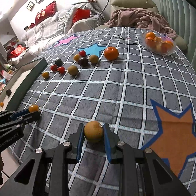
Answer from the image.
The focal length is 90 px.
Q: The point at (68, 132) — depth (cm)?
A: Approximately 13.6 cm.
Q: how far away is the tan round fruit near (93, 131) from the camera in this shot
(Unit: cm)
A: Approximately 10.4 cm.
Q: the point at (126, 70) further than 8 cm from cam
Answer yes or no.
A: Yes.
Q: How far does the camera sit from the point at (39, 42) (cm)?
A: Depth: 133.3 cm.
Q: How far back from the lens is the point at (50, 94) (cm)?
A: Roughly 19.8 cm.
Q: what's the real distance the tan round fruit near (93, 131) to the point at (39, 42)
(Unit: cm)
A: ~202.9 cm
